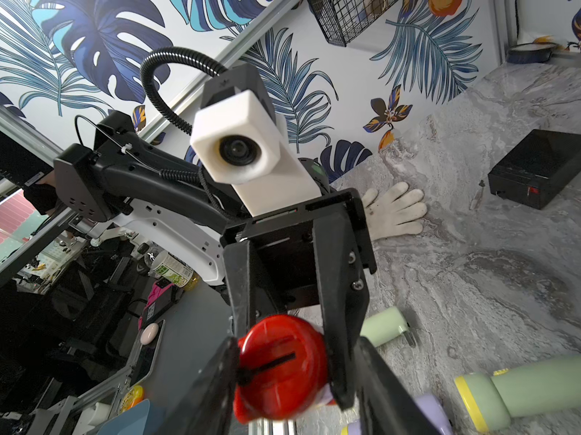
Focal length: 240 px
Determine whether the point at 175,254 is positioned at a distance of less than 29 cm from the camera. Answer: no
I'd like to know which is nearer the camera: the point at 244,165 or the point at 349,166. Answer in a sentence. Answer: That would be the point at 244,165.
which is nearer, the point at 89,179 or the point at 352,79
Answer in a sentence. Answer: The point at 89,179 is nearer.
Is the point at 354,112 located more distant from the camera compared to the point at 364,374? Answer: yes
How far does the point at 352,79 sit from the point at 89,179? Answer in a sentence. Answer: That's roughly 58.8 cm.
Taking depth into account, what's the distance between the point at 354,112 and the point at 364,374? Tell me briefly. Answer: Roughly 68.4 cm.
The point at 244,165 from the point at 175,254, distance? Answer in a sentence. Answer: I get 34.1 cm.
